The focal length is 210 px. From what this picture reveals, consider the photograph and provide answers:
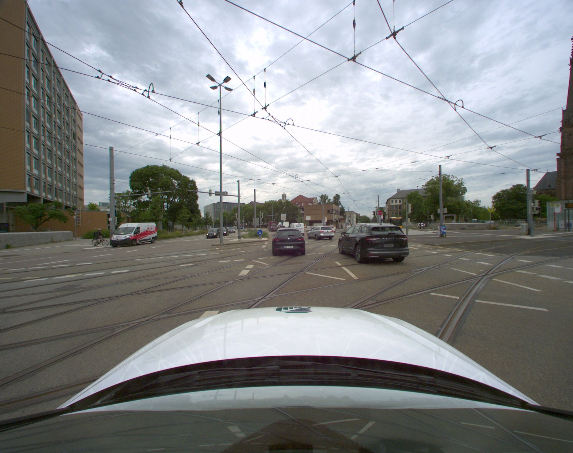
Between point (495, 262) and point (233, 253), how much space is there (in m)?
11.7

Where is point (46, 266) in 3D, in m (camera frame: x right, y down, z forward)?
(-10.42, 1.73, 9.14)

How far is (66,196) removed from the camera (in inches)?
2178

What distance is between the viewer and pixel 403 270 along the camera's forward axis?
699 cm

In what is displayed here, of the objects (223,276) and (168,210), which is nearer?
(223,276)

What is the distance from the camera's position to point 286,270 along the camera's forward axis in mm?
7295

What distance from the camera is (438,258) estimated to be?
9.14 meters

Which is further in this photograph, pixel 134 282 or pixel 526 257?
pixel 526 257

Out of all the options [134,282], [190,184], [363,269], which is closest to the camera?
[134,282]

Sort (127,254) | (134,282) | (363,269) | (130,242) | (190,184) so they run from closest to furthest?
(134,282) → (363,269) → (127,254) → (130,242) → (190,184)

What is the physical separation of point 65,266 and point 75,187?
248 ft

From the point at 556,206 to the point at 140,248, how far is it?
150ft

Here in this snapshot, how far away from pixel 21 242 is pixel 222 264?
27.0m

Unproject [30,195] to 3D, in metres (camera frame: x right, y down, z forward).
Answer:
(-43.79, -4.98, 36.14)

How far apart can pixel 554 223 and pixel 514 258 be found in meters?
35.7

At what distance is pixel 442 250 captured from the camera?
11.7 meters

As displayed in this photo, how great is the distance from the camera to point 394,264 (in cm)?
799

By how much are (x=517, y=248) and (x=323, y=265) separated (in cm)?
1240

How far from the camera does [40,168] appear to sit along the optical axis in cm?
3970

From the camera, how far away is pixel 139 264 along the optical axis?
9.13 metres

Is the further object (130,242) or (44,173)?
(44,173)

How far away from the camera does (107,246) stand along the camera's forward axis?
22867 millimetres

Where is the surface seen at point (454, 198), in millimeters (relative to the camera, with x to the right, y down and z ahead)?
(60633, -9715, 79318)
